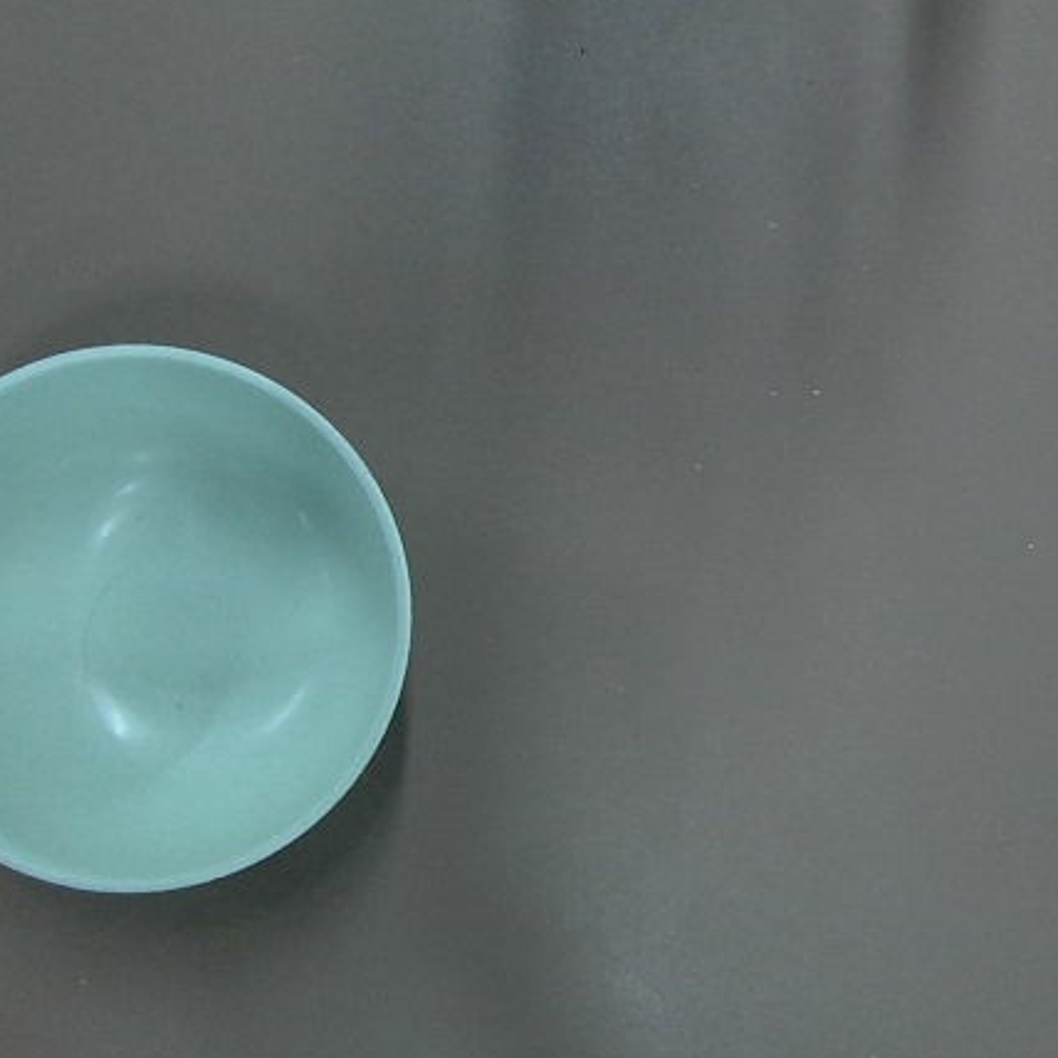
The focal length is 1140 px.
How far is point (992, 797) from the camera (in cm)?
35.3
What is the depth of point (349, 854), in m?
0.338
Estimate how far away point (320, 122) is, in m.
0.341
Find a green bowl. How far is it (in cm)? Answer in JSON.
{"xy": [147, 604], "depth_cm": 33.0}
